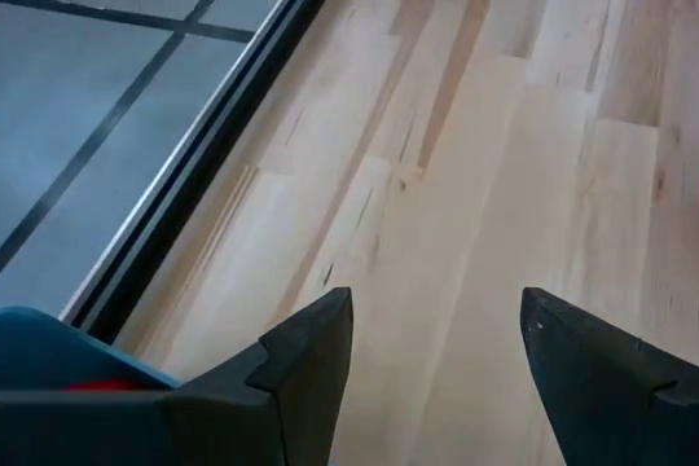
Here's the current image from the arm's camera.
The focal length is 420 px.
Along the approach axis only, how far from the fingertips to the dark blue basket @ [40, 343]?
That'd be 5.9 cm.
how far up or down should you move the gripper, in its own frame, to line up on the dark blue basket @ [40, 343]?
Go 5.2 cm down.
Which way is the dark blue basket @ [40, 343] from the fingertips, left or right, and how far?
Roughly 17.1 cm left.
